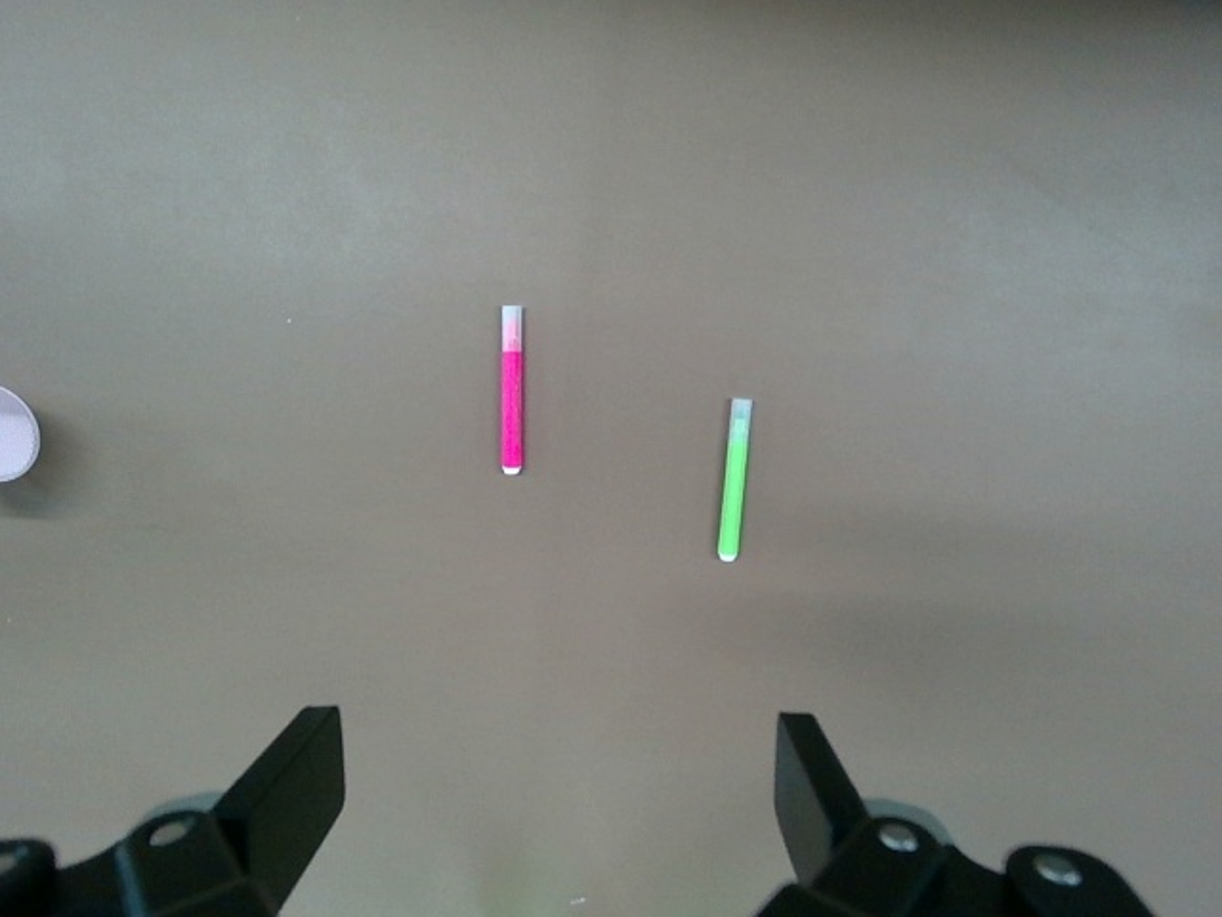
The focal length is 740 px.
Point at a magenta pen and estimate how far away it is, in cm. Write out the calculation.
Location: (512, 388)
Opposite edges: (512, 306), (512, 474)
Apparent span = 474 - 306 = 168 px
Actual span: about 13.3 cm
Depth = focal length * actual span / apparent span = 740 * 13.3 / 168 = 58.6 cm
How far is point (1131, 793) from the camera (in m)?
0.65
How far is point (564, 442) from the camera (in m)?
0.60
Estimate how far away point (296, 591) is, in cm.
62.1
